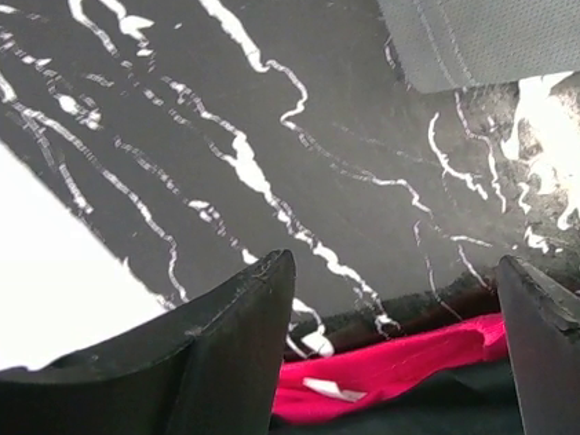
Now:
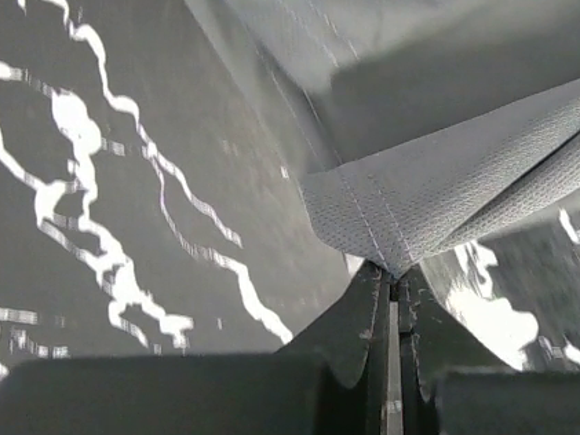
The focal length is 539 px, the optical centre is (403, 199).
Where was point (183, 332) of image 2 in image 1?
[146, 38]
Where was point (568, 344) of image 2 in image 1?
out of view
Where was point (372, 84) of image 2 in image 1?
out of view
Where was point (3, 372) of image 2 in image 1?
[4, 85]
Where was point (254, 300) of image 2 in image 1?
out of view
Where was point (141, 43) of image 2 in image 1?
out of view
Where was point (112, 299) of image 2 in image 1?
out of view
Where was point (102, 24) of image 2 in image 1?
out of view
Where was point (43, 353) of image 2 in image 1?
[29, 61]
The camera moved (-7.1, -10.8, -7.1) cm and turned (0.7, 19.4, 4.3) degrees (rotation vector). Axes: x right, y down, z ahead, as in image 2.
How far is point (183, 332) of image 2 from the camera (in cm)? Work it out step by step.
Same point in image 1: (146, 38)
Lens distortion: small
With the camera's turn undone = (146, 38) rotated by (-0.7, -19.4, -4.3) degrees = (-148, 35)
Shift in x = -148 - 183 = -331 px
Pixels from centre = -148 - 403 = -551 px
Depth = (focal length * move right - pixels from centre * move ahead) / shift = (539 * (-7.1) - (-551) * (-7.1)) / (-331) = (-3826.9 - 3912.1) / (-331) = -7739 / (-331) = 23.4 cm
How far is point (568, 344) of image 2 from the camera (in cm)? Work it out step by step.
Same point in image 1: out of view, so can't triangulate
Depth ~ 26.5 cm
